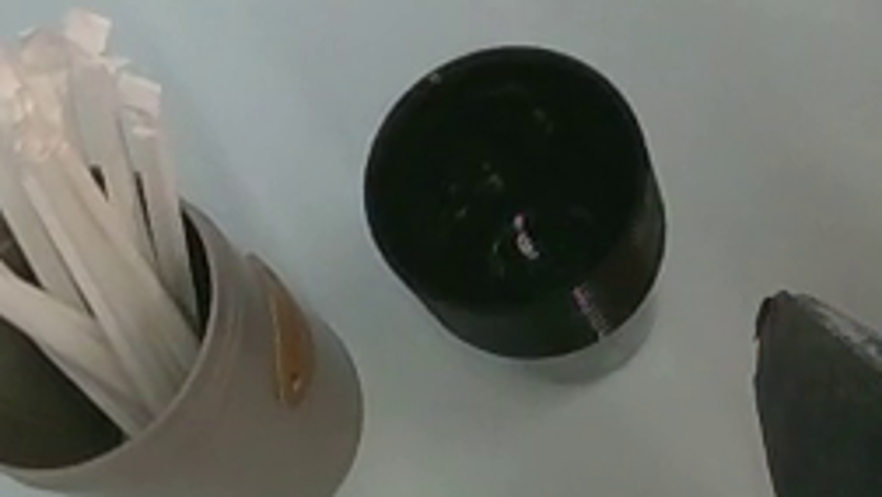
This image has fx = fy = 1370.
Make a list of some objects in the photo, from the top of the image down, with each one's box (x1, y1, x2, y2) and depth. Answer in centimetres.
black cup: [364, 49, 665, 378]; 49.4 cm
white plastic utensil: [119, 74, 200, 322]; 41.2 cm

